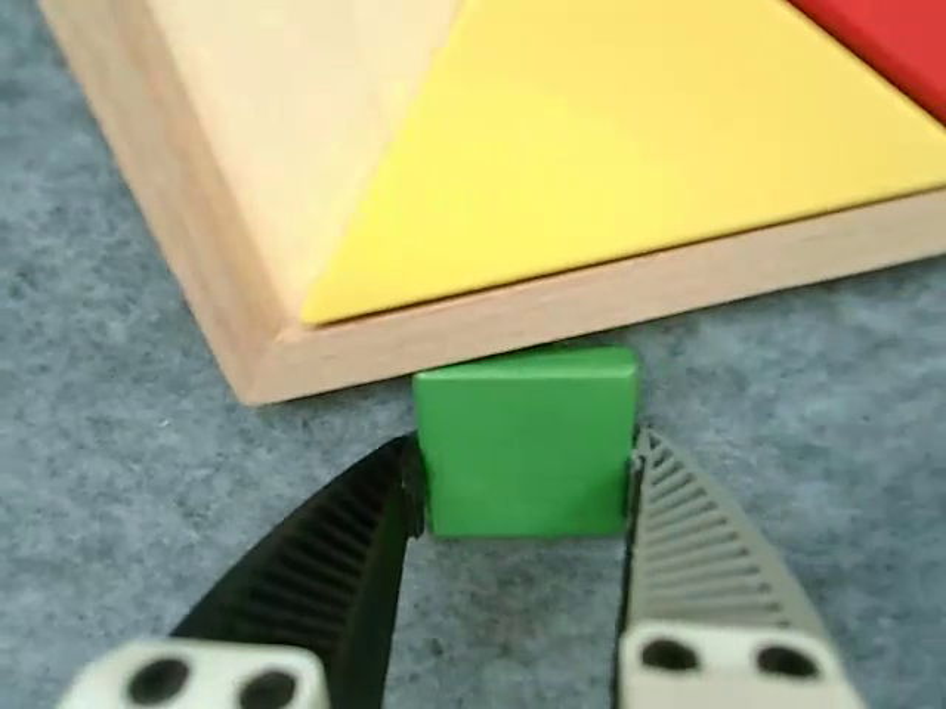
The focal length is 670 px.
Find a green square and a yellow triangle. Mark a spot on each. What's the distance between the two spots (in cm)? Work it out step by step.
Green square: pixel (523, 435), depth ≈ 11.1 cm
Yellow triangle: pixel (577, 133), depth ≈ 8.7 cm
Gap in the image plane ≈ 4.3 cm
Depth gap = 11.1 − 8.7 = 2.4 cm
Distance = √(gap in the image plane² + depth gap²) = √(4.3² + 2.4²) = 4.9 cm
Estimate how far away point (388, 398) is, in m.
0.12
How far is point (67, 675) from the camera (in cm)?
15.5
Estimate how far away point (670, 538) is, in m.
0.09
